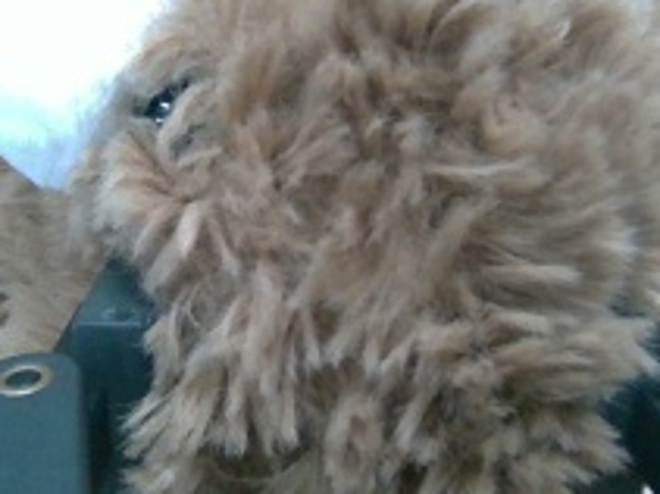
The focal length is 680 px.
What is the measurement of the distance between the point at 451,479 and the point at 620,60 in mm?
45

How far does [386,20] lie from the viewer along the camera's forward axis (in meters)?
0.07

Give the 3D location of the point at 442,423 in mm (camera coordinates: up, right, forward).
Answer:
(-17, 11, 68)

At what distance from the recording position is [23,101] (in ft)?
0.26

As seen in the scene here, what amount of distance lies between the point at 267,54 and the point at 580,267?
1.47 inches

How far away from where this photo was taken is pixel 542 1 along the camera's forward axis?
0.07m

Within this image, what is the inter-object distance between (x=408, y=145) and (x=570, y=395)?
2.9 centimetres

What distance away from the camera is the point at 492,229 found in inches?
2.68

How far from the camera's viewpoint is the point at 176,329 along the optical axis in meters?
0.07

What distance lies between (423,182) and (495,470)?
3.0 centimetres

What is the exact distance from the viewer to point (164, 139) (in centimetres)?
7.0

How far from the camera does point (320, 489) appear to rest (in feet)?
0.23

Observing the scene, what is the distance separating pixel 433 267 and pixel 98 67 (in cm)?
4.4

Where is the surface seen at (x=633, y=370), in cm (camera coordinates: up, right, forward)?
(-1.2, 3.0, 6.9)

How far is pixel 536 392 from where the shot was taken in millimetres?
68

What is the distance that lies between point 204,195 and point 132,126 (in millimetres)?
13

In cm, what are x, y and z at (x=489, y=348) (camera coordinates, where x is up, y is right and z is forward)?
(-1.0, 1.5, 6.8)

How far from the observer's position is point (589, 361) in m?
0.07
